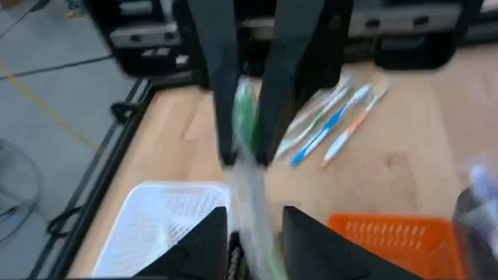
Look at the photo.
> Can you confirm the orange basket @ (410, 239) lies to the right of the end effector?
Yes
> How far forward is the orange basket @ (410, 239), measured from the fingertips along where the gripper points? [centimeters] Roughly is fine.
17 centimeters
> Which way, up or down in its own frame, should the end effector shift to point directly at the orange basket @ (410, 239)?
Down
